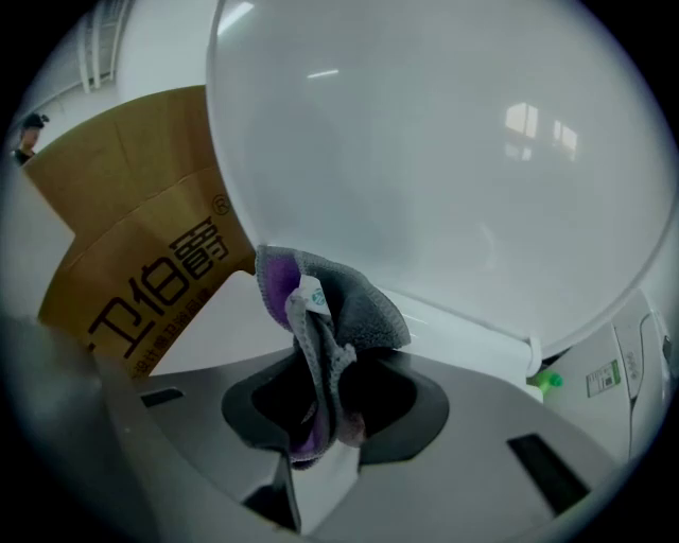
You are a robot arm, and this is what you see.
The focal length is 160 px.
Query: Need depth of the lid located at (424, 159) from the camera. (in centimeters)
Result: 6.8 centimeters
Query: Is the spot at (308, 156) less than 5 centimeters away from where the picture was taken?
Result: no
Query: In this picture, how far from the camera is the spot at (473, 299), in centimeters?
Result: 10.1 centimeters
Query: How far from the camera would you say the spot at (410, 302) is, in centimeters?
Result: 12.6 centimeters
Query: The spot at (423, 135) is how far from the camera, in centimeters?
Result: 6.1 centimeters
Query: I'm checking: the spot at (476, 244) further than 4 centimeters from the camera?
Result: yes
